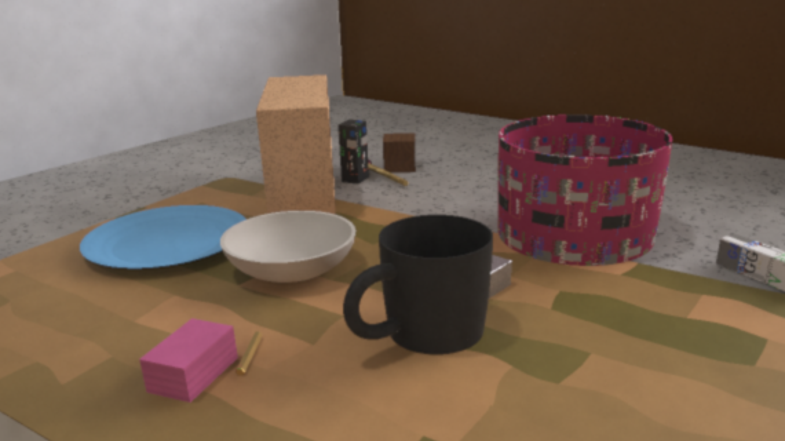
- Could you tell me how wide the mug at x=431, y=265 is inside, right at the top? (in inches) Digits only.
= 3
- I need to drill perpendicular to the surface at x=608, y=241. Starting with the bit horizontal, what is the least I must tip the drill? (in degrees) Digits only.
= 3
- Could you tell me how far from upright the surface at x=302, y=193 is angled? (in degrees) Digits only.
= 0
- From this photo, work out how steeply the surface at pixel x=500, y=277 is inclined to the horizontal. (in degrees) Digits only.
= 89
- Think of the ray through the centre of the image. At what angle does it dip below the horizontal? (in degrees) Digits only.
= 21
